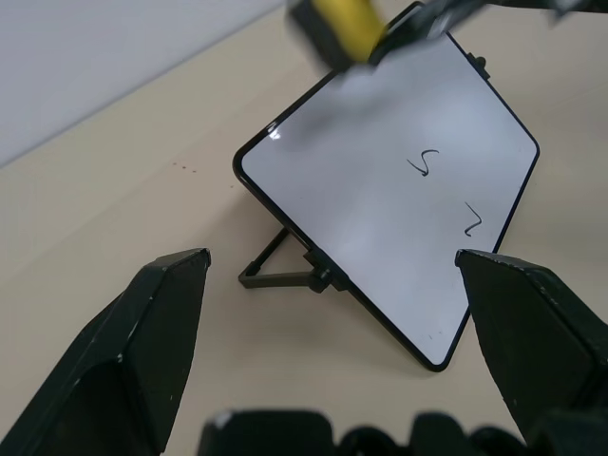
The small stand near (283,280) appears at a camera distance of 10.0 in.
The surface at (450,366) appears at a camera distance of 9.9 in.
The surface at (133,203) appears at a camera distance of 15.3 in.
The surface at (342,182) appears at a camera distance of 9.8 in.
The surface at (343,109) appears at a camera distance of 10.4 in.
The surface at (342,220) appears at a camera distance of 9.5 in.
